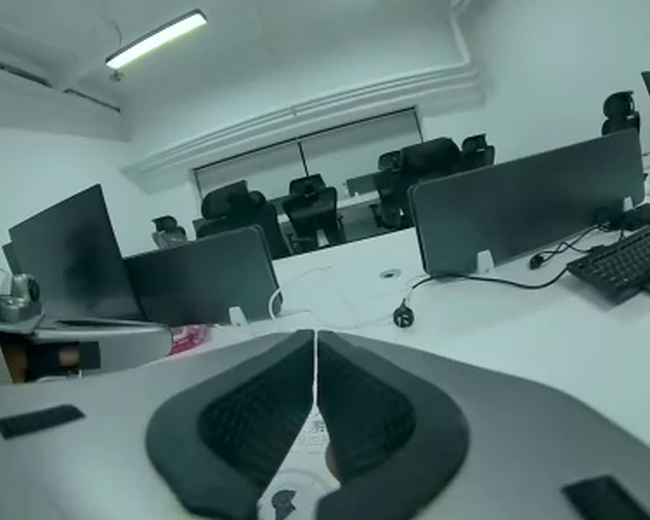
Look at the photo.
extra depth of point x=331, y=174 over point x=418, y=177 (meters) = 2.35
